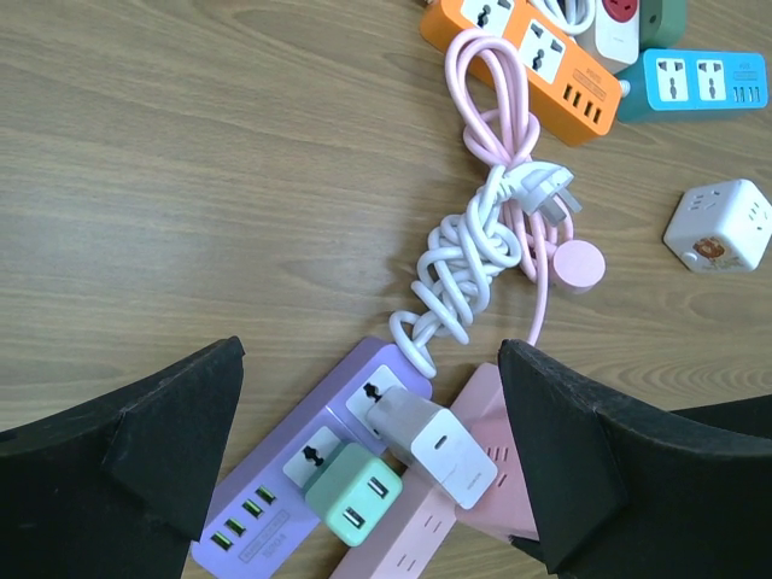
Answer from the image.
(1) If a zoomed-in crop is centered on the pink power strip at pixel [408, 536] and I want it on the white plug adapter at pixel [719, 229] instead, which way do I slide the crop, right or left?
Solution: right
(2) If the pink power strip started tipping sideways toward the white plug adapter, which side of the pink power strip, right or left as the camera sees it, would need a brace?
Solution: right
